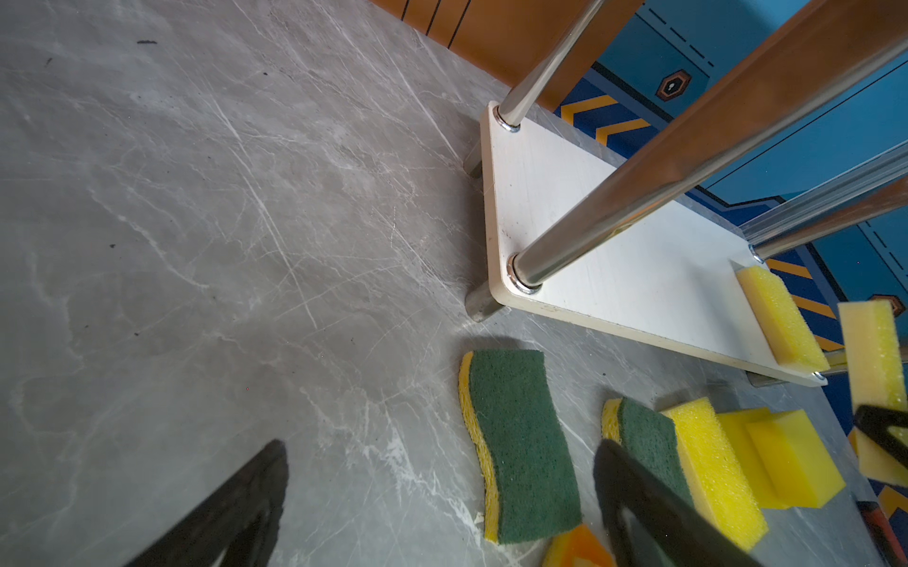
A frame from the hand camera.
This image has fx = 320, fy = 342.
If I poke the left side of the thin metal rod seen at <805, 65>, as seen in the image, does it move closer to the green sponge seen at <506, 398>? no
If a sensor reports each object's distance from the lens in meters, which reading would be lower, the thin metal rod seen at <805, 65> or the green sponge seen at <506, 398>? the thin metal rod
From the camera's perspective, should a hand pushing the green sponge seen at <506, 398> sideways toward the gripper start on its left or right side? right
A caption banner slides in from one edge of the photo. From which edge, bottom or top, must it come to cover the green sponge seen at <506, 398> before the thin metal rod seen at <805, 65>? bottom
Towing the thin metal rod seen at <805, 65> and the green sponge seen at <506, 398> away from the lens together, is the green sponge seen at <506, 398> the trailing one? no
